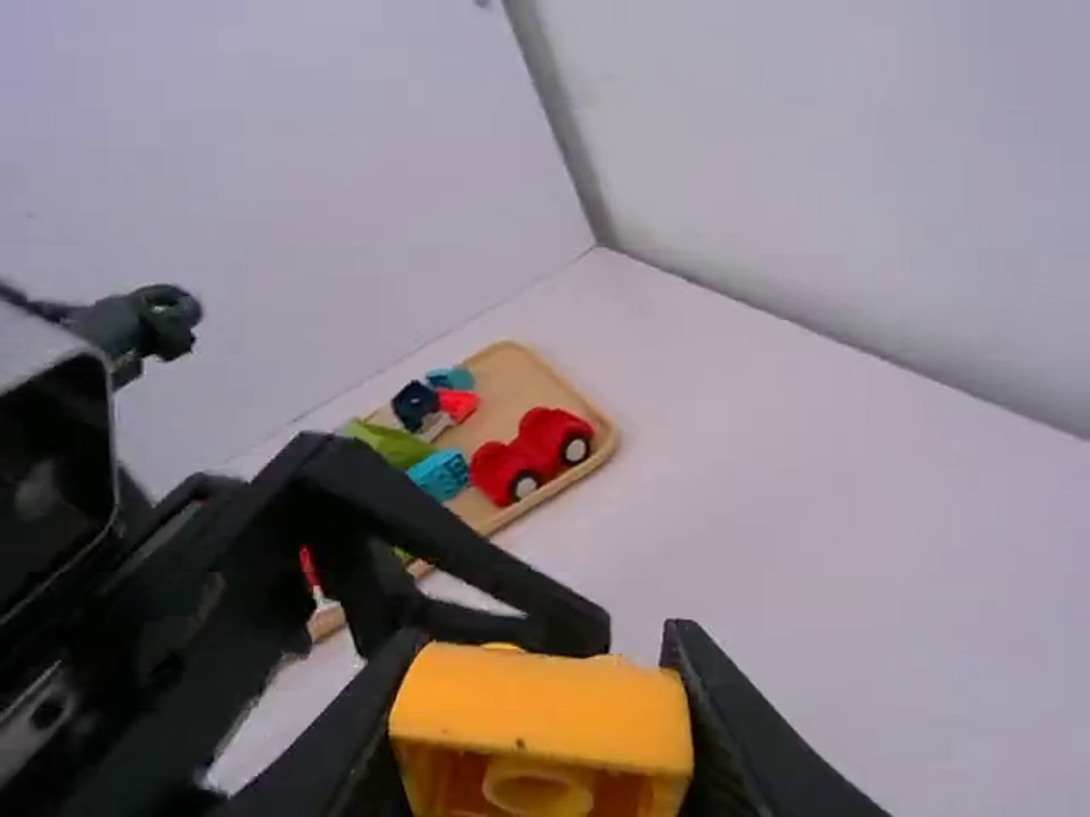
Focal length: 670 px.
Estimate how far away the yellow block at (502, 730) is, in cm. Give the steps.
True size ≈ 3.2 cm
Edges: (389, 730), (690, 730)
Apparent size = 690 − 389 = 301 px
Distance from the camera = focal length × true size / apparent size = 670 × 3.2 / 301 = 7.1 cm
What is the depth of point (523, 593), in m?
0.153
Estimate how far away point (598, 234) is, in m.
0.876
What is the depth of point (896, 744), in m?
0.277
